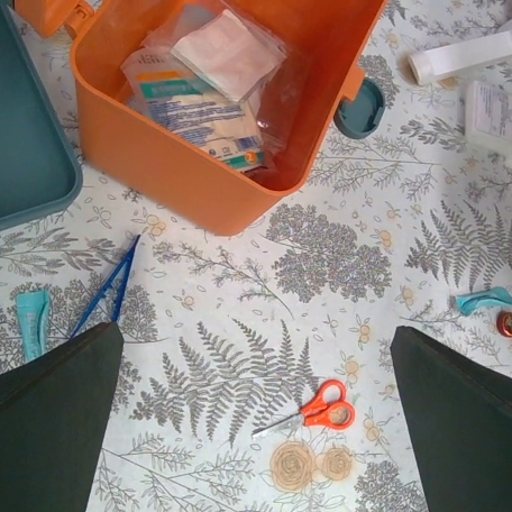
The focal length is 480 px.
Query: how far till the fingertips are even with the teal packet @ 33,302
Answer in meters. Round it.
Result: 0.13 m
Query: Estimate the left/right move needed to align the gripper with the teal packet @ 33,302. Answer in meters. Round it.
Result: left 0.17 m
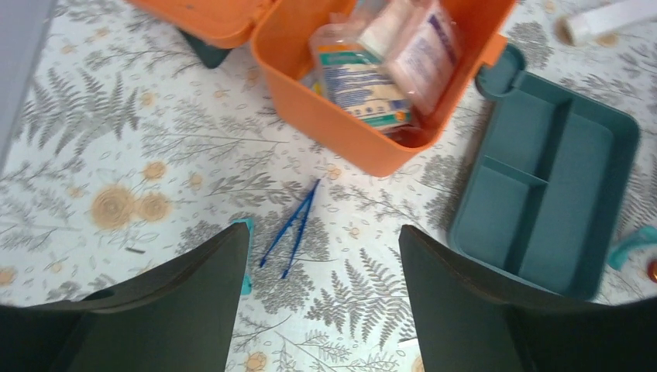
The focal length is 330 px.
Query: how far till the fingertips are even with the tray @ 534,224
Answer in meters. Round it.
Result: 0.11 m
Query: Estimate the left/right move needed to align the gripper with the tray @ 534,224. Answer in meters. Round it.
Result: right 0.21 m
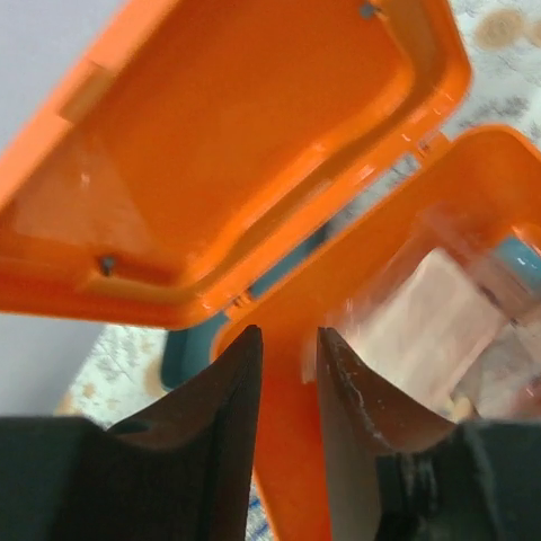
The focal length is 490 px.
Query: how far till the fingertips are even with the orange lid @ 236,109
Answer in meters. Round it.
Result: 0.11 m
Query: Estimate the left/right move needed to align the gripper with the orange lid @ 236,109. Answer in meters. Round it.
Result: left 0.02 m
